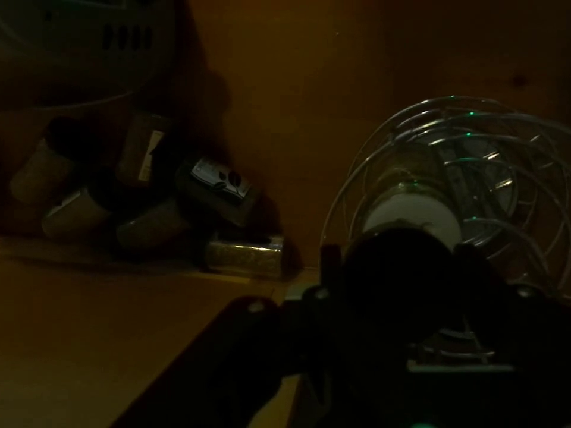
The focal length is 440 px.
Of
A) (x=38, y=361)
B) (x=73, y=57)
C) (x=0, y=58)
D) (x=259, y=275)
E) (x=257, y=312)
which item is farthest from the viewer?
(x=259, y=275)

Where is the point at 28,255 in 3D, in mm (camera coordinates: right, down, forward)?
(-264, 43, 475)

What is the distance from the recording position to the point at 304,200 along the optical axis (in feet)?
1.414

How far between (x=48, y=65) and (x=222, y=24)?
15.7 centimetres

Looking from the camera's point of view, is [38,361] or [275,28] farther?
[275,28]

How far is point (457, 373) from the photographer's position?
0.304 feet

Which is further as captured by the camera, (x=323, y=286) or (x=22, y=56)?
(x=22, y=56)

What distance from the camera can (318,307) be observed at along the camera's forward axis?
0.118 meters

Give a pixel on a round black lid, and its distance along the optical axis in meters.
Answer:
[398, 285], 0.161 meters

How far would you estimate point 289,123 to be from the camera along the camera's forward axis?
0.406 m

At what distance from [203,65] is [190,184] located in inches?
4.30

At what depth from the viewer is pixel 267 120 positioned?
0.411m

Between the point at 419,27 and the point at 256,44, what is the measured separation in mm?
140

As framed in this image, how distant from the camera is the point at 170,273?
0.445 m

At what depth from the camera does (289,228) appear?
446 mm

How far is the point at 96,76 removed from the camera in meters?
0.329

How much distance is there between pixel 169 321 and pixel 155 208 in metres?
0.114

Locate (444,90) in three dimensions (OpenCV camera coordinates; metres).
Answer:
(0.135, -0.106, 0.364)
